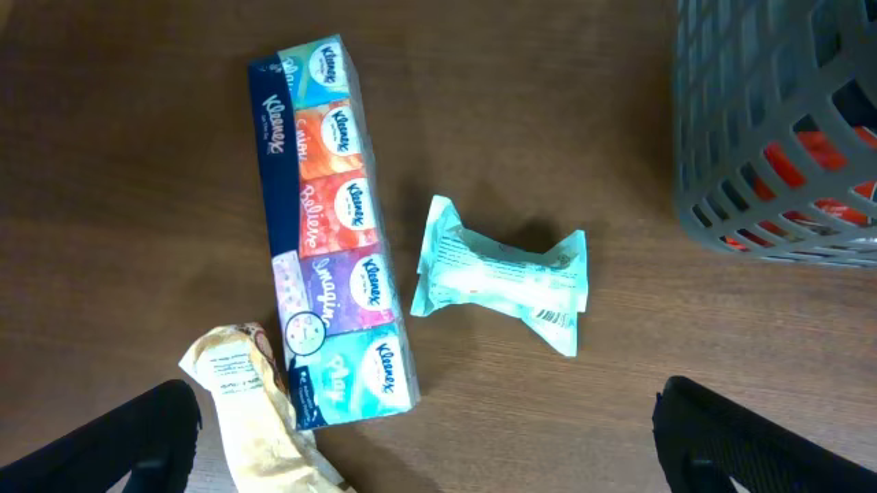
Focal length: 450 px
(1) Should the end effector go left or right so it's aligned with the teal packet at pixel (476,271)?
Solution: right
(2) How far must I push the gripper forward so the fingertips line up with the teal packet at pixel (476,271)?
Solution: around 17.6 cm
(3) find the forward offset of the basket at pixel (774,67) from the fingertips along the approach axis
Solution: around 12.0 cm
(4) How far ahead, along the approach direction, is the colourful tissue pack at pixel (348,360) from the gripper fingers?
Solution: around 14.2 cm
(5) Compute the x-y correction (tool frame, no approach) needed to point the gripper at the basket.
Solution: 13.5 cm right, 5.9 cm up
